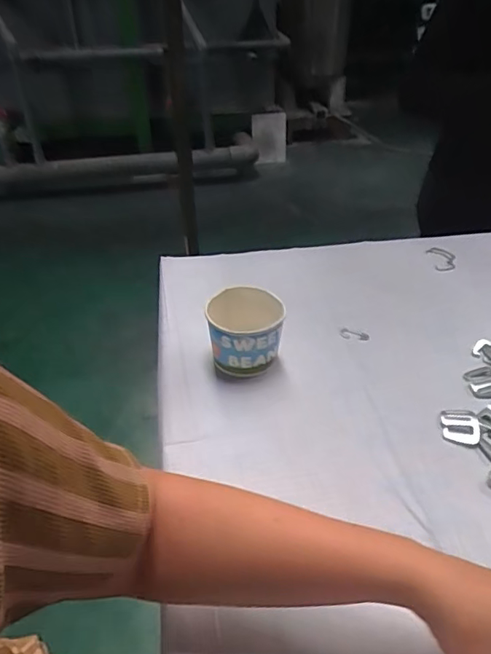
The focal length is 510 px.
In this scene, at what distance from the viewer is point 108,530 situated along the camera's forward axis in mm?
272

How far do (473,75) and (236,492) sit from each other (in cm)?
109.0

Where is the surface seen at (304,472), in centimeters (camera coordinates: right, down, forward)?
(5.9, 14.6, 51.0)

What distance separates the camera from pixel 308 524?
1.122ft

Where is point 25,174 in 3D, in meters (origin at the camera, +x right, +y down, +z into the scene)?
(-1.137, -0.790, 2.630)

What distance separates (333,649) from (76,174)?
275.4 centimetres

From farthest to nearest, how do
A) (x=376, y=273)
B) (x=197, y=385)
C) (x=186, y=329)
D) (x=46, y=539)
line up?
(x=376, y=273) → (x=186, y=329) → (x=197, y=385) → (x=46, y=539)

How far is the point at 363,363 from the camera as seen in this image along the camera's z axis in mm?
628

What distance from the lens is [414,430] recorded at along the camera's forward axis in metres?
0.544

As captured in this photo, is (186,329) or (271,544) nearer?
(271,544)

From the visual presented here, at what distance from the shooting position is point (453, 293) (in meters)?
0.735

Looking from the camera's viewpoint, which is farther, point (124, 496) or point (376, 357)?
point (376, 357)

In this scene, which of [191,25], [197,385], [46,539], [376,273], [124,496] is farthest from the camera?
[191,25]

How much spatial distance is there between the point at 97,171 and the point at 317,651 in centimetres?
273.1

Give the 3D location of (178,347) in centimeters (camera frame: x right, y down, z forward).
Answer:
(-8.7, 2.7, 65.8)

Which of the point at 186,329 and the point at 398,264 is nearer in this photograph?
the point at 186,329

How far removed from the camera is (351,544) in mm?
332

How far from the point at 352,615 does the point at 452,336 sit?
1.274 ft

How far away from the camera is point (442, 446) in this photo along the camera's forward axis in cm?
52.6

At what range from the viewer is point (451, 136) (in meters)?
1.231

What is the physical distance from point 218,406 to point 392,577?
11.82 inches

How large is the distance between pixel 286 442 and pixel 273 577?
0.210 metres

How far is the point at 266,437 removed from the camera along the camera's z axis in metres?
0.546
